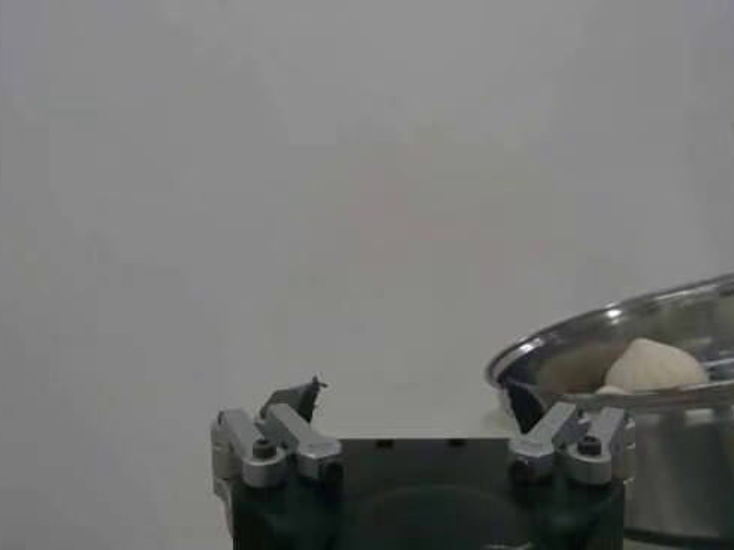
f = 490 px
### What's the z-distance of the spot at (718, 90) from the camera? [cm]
69.7cm

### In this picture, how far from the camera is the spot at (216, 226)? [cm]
66.0cm

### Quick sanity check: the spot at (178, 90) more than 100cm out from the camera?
Nope

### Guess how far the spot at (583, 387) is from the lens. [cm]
42.2cm

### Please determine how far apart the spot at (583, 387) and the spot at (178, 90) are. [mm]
609mm

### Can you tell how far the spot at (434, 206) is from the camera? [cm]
67.7cm

